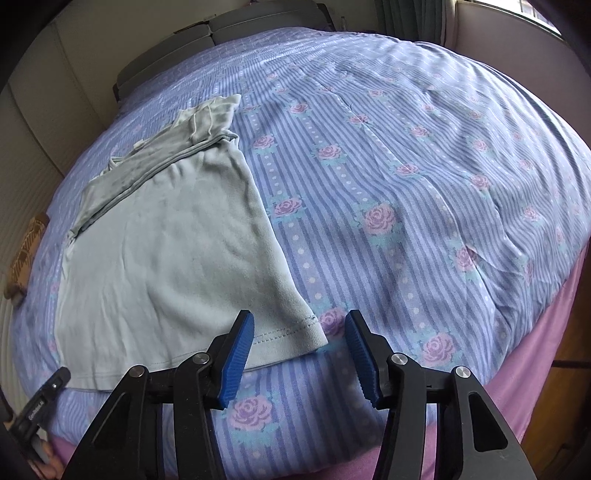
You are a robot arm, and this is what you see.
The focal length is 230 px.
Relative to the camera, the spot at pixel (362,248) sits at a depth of 13 centimeters.
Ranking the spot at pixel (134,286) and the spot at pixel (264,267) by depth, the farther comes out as the spot at pixel (134,286).
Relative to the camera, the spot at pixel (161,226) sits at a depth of 18 centimeters.
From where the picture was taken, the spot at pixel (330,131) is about 20 centimeters away.
